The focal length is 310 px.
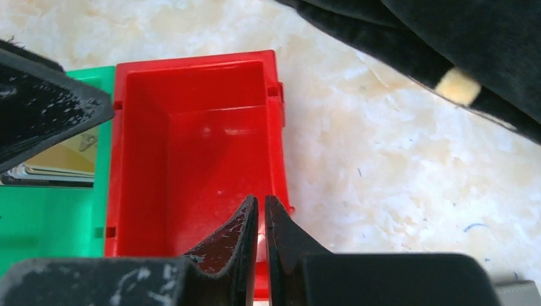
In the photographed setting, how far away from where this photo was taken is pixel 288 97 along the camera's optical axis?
0.297 m

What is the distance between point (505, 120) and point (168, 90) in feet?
0.954

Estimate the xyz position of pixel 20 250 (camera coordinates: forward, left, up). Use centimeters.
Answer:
(25.7, 21.3, -8.3)

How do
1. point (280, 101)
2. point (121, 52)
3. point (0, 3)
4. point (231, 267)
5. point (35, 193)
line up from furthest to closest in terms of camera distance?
point (0, 3) → point (121, 52) → point (35, 193) → point (280, 101) → point (231, 267)

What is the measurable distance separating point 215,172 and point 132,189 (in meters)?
0.079

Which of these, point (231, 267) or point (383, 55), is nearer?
point (231, 267)

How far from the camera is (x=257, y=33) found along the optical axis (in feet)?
1.043

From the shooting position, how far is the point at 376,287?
0.031 metres

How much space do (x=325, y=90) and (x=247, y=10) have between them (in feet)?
0.401

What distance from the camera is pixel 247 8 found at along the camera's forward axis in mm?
327

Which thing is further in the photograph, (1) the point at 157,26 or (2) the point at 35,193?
(1) the point at 157,26

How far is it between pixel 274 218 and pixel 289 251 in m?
0.029

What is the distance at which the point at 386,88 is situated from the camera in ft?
0.959

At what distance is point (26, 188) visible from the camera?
0.882 ft

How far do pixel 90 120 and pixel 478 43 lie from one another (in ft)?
0.896

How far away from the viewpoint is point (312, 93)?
0.973 ft

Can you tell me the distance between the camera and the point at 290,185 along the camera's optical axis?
0.900 ft

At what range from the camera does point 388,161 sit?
0.274 meters

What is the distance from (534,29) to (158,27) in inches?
12.91

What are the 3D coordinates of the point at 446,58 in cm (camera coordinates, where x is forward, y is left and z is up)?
(26.9, -15.5, 8.3)

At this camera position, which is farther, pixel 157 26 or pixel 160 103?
pixel 157 26

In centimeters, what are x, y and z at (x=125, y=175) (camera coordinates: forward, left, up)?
(20.9, 9.9, -1.5)

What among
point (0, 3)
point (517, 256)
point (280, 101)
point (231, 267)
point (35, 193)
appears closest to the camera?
point (231, 267)
